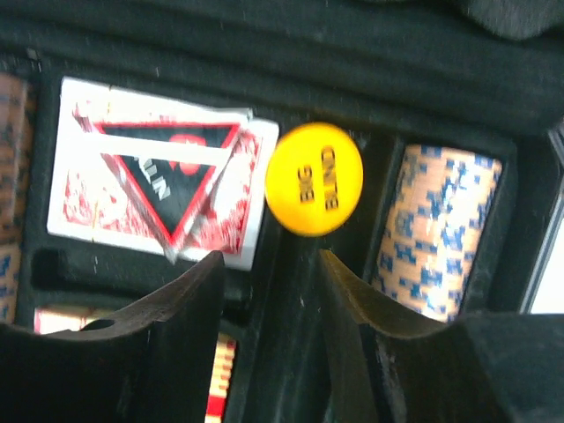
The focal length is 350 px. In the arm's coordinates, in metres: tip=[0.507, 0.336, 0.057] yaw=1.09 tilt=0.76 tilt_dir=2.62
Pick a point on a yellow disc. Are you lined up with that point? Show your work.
Yellow disc: at (314, 174)
Going straight down, the gripper lands at: (271, 255)
Gap right in the image ≈ 0.020 m
Gap up in the image ≈ 0.036 m
Image right, in the arm's axes = (cos(yaw), sin(yaw)) = (cos(1.09), sin(1.09)) = (0.462, 0.887)
Image up, in the arm's axes = (-sin(yaw), cos(yaw)) = (-0.887, 0.462)
Move = gap right × image right + gap up × image up = 0.020 × (0.462, 0.887) + 0.036 × (-0.887, 0.462) = (-0.023, 0.034) m
Target = tip + move = (0.507, 0.336) + (-0.023, 0.034) = (0.484, 0.370) m
Length of the move = √((-0.023)² + 0.034²) = 0.041 m
Lined up (within 0.02 m)? 0.041 ≥ 0.02, so no
